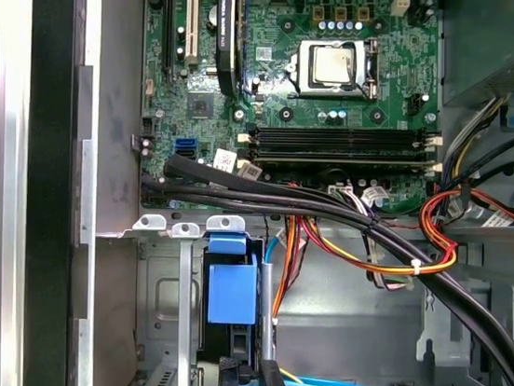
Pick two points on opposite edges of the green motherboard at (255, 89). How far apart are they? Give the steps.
True span ≈ 24.3 cm
Edges: (143, 89), (437, 89)
Span in pixels = 437 − 143 = 294 px
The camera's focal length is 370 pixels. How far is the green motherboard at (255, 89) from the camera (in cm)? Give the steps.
Depth = focal length × true span ÷ span in pixels = 370 × 24.3 ÷ 294 = 30.6 cm
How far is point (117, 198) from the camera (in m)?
0.252
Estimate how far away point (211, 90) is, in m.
0.306
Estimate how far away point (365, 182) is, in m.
0.291
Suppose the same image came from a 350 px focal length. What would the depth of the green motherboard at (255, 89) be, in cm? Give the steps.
Depth = focal length × true span ÷ span in pixels = 350 × 24.3 ÷ 294 = 28.9 cm
